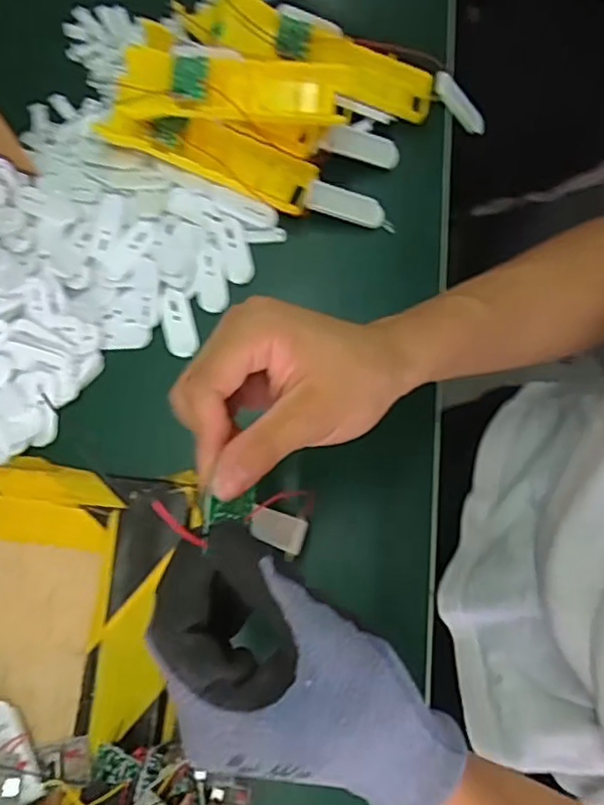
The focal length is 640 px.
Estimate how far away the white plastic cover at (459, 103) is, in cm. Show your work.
Endpoints: (435, 74), (482, 135)
Actual size ≈ 6.3 cm
Size in pixels = sqrt((482 - 435)^2 + (135 - 74)^2) = 77 px
Distance = focal length * actual size / size in pixels = 640 * 6.3 / 77 = 52.4 cm
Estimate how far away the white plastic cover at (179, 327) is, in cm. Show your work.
Endpoints: (168, 287), (186, 358)
Actual size ≈ 5.3 cm
Size in pixels = sqrt((186 - 168)^2 + (358 - 287)^2) = 73 px
Distance = focal length * actual size / size in pixels = 640 * 5.3 / 73 = 46.5 cm
